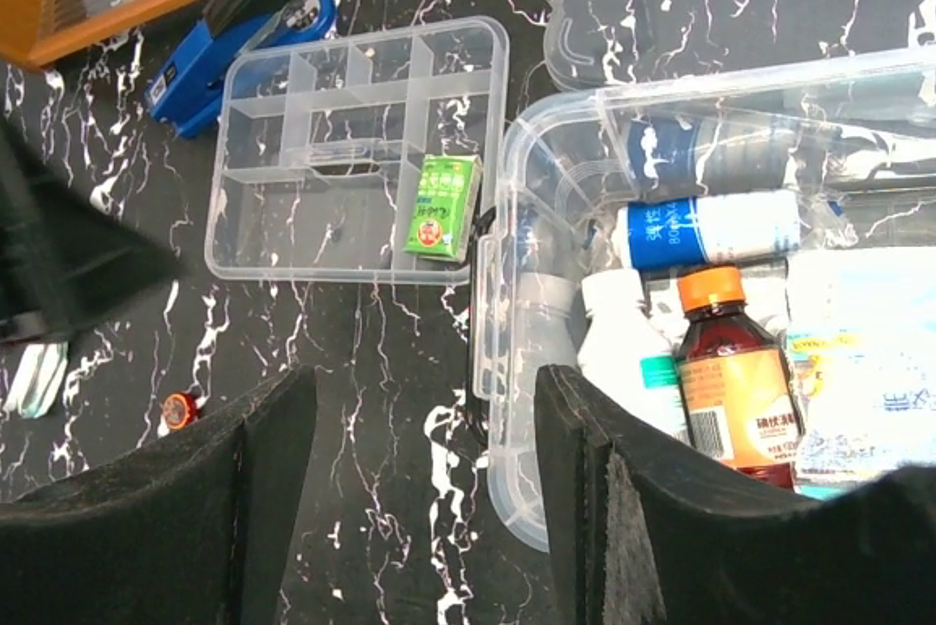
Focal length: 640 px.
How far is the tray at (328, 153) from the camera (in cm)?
40.4
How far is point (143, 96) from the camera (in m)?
0.506
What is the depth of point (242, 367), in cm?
43.4
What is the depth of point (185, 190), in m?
0.475
